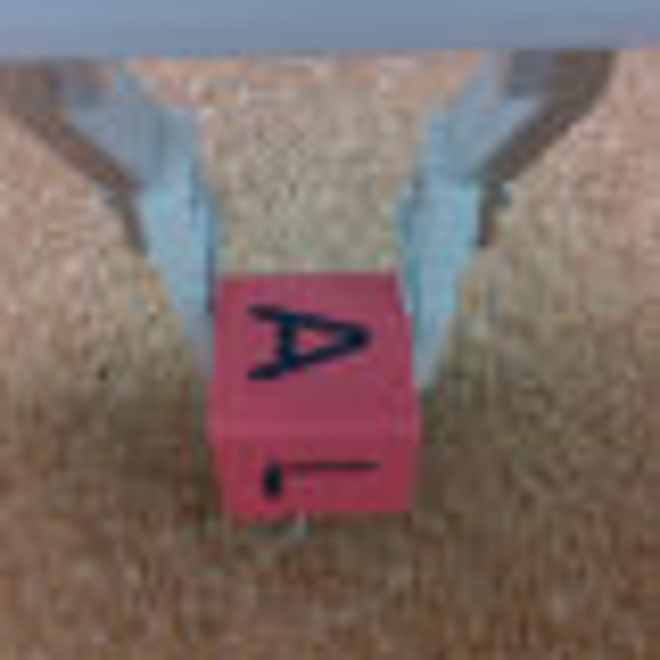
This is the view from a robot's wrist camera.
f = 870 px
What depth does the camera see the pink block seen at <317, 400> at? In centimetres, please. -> 15.4
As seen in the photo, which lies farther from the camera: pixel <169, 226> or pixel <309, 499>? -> pixel <309, 499>
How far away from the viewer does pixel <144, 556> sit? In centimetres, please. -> 16.8
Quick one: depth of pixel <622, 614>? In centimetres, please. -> 15.9
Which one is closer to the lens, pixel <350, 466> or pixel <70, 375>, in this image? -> pixel <350, 466>
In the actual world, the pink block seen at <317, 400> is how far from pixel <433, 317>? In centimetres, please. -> 2.7
